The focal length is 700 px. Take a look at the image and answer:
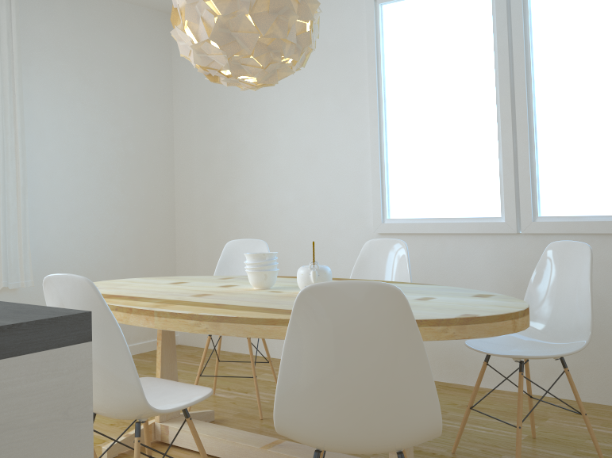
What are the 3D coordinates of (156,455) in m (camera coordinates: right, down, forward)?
(-0.66, 1.00, 3.18)

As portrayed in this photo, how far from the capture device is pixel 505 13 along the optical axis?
3972 millimetres

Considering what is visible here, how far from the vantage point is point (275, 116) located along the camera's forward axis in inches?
199

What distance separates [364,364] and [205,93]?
13.3 feet

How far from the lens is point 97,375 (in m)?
2.14

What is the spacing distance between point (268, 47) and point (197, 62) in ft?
1.02

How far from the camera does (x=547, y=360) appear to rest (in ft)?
13.1

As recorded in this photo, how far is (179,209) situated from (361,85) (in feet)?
6.30

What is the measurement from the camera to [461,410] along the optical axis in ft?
12.4

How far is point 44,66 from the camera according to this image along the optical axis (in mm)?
4698

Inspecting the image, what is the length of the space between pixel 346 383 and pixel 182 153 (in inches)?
162

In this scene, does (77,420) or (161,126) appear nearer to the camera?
(77,420)

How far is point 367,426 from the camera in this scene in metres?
1.81

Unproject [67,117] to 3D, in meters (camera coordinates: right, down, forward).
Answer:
(-1.68, -0.78, 4.85)

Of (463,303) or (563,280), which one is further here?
(563,280)

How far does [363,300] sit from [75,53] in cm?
392

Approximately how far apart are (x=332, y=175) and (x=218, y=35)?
220 cm

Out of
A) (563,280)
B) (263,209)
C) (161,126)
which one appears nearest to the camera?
(563,280)

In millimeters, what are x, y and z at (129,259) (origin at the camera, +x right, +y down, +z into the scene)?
(-1337, 231, 5318)

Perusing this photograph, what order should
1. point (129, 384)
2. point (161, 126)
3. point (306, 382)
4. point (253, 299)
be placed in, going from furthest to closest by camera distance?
point (161, 126) > point (253, 299) > point (129, 384) > point (306, 382)

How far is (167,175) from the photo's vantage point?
221 inches

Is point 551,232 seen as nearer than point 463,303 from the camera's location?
No

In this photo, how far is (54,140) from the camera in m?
4.77
